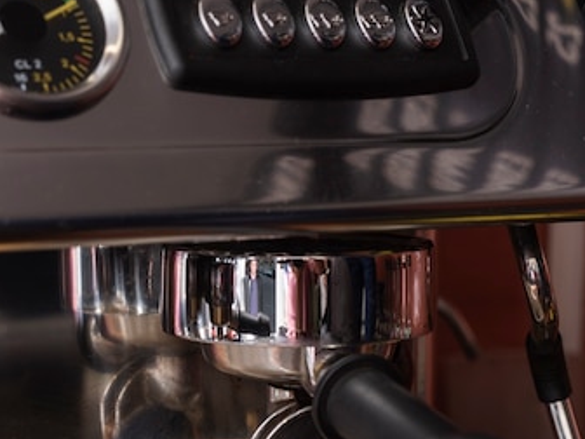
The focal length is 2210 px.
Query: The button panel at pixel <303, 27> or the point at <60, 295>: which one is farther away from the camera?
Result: Comparing how far the button panel at pixel <303, 27> and the point at <60, 295> are from the camera, the farther is the point at <60, 295>.
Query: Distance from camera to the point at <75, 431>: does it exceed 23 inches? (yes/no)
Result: Yes.
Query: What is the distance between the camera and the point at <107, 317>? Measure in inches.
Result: From the lens, the point at <107, 317> is about 29.8 inches away.
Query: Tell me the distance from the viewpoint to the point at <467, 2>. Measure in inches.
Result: Along the camera's viewing axis, the point at <467, 2> is 26.6 inches out.
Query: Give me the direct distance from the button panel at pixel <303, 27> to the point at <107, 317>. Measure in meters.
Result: The straight-line distance between the button panel at pixel <303, 27> and the point at <107, 317> is 0.159 meters.
